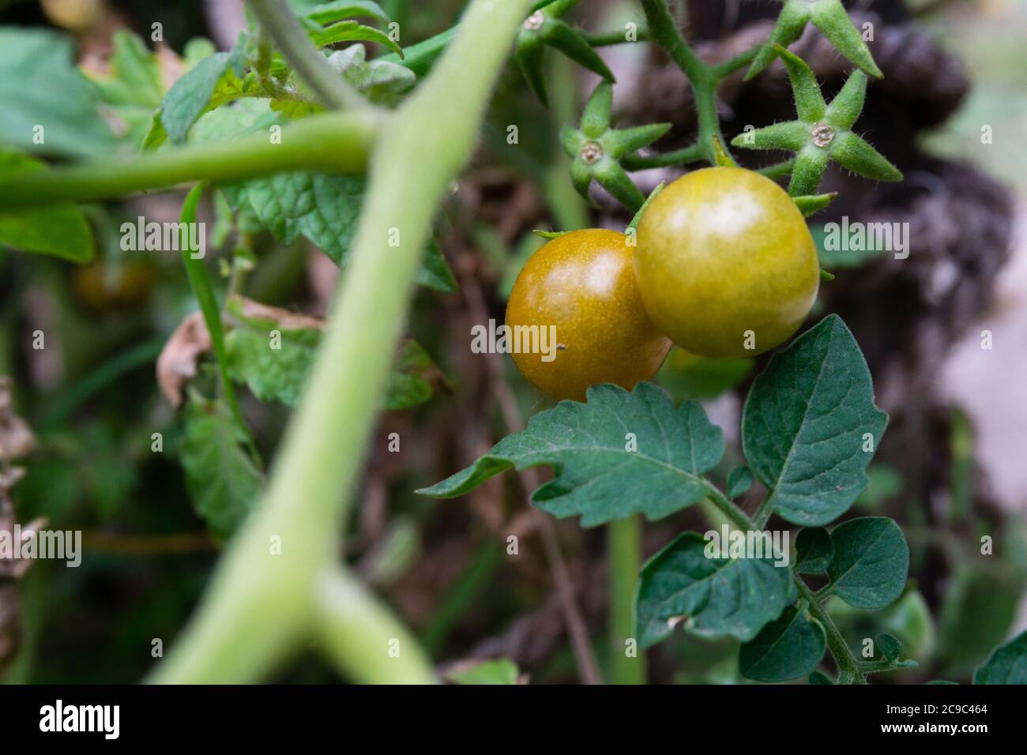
What width must the gripper clear to close on the unripe green tomato located at (725, 262)?
Options: 1 cm | 2 cm
Answer: 2 cm
What length does the green foliage located at (607, 455) have?
Options: 12 cm | 7 cm | 4 cm
Answer: 4 cm
Measured side to side, is the green foliage located at (607, 455) larger than 3 cm?
Options: No | Yes
Answer: No
Does the star-shaped calyx located at (820, 132) measure wider than 1 cm across?
Options: Yes | No
Answer: Yes
which one is more distant the unripe green tomato located at (725, 262) or the green stem located at (212, 315)
Options: the unripe green tomato | the green stem
Answer: the green stem
